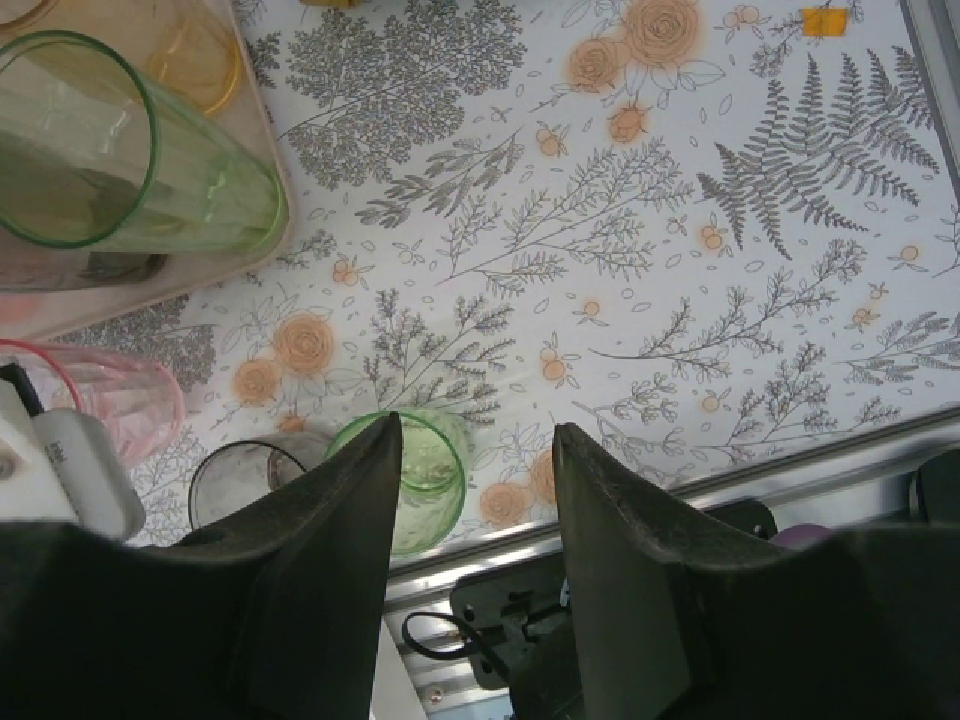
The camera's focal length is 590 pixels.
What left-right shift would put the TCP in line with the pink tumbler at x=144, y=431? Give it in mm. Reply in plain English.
208 mm to the left to line up with the pink tumbler at x=144, y=431.

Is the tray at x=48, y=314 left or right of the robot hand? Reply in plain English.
My answer: left.

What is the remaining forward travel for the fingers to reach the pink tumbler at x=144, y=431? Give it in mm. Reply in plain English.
Looks like 117 mm.

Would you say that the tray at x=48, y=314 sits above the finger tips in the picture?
Yes.

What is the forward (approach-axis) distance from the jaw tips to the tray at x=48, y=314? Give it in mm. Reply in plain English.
Around 190 mm to go.

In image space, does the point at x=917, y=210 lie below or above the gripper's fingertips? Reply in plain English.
The point at x=917, y=210 appears above the gripper's fingertips in the image.

